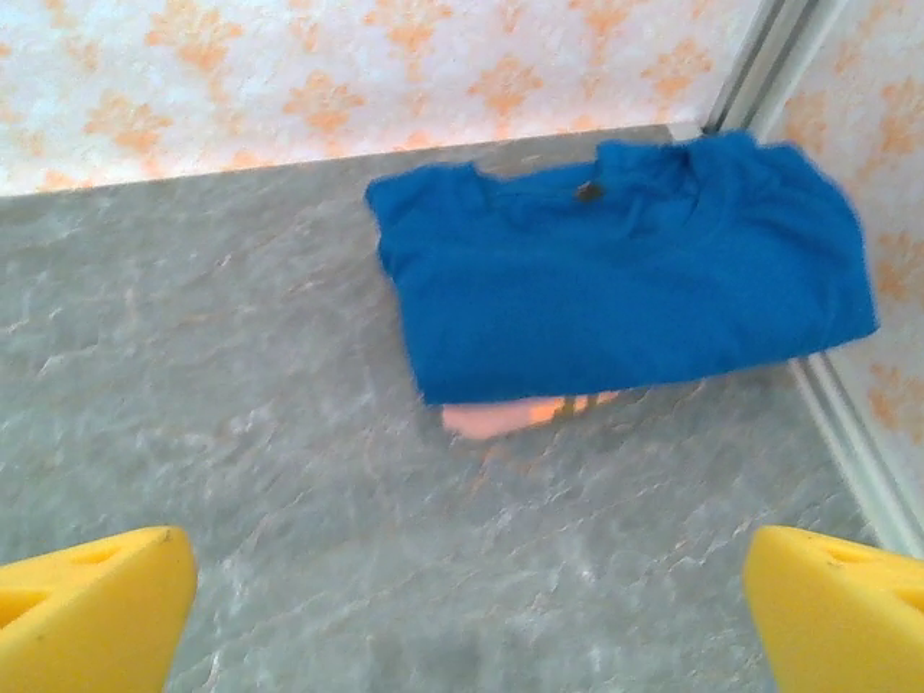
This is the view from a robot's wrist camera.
Taking its longest dimension, the blue t-shirt at column 703, row 259 measures about 25cm.
